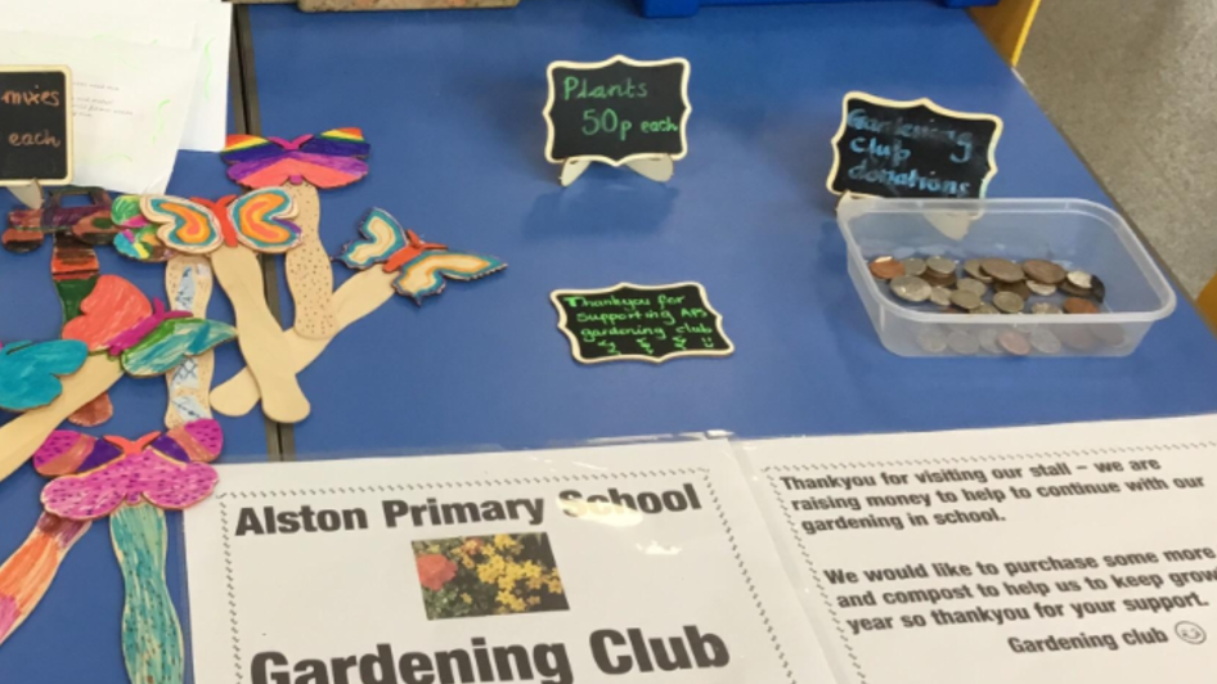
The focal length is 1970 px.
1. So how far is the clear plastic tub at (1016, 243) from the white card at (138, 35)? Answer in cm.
distance from the clear plastic tub at (1016, 243) to the white card at (138, 35) is roughly 58.4cm
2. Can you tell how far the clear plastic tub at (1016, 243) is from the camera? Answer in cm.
The range from the camera to the clear plastic tub at (1016, 243) is 124.8cm.
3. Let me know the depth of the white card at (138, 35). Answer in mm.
The white card at (138, 35) sits 1309mm from the camera.
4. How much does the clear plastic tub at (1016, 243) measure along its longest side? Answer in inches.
Judging from the image, the clear plastic tub at (1016, 243) is about 8.0in long.
